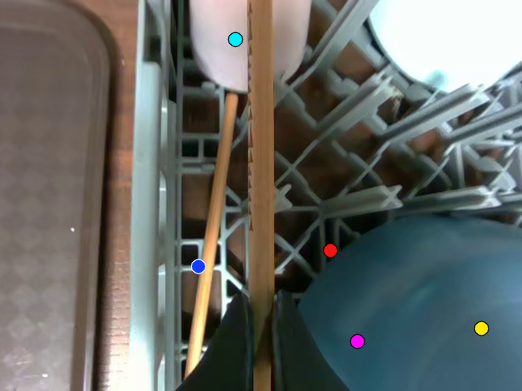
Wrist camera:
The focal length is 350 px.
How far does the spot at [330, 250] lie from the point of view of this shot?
230 mm
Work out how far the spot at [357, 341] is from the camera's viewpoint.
154 mm
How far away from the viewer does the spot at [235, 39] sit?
181 mm
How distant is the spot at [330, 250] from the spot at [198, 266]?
85 mm
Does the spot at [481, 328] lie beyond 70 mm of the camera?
Yes
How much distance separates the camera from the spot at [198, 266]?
215 mm
